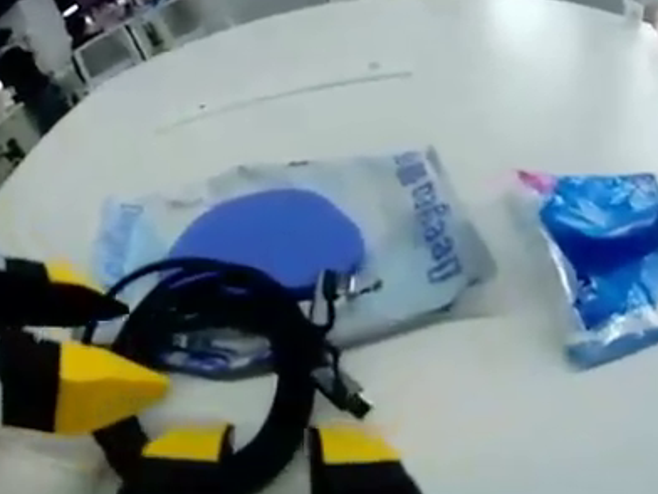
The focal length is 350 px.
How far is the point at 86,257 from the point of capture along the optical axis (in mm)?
225

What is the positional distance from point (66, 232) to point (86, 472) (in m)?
0.23

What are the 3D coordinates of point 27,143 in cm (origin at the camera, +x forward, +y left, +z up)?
(290.9, 347.5, 135.0)

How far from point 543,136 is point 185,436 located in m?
0.28

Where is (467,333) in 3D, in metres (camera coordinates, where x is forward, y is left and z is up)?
(0.139, -0.060, -0.035)

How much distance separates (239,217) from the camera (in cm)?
19.6

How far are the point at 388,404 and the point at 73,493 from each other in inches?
6.19

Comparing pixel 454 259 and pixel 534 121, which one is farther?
pixel 534 121

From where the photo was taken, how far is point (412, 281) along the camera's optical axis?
0.15 m

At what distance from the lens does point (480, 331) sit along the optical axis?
0.14m

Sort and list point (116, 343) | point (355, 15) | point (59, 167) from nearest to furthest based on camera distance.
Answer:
point (116, 343) → point (59, 167) → point (355, 15)

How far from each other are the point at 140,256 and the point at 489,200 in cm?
21.0

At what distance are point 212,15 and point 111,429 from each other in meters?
1.30

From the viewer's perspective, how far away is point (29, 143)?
9.536ft

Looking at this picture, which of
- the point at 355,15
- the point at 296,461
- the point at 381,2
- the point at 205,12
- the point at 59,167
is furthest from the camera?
the point at 205,12

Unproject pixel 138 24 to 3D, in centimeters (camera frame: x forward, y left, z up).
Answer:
(247.8, 166.0, 217.2)

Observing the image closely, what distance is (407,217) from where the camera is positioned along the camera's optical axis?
6.88 inches

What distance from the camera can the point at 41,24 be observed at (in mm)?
3101

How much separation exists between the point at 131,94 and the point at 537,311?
2.249 ft

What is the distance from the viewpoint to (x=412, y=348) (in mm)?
140

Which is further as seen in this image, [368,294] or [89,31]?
[89,31]

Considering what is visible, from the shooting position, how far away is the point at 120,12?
2377 mm
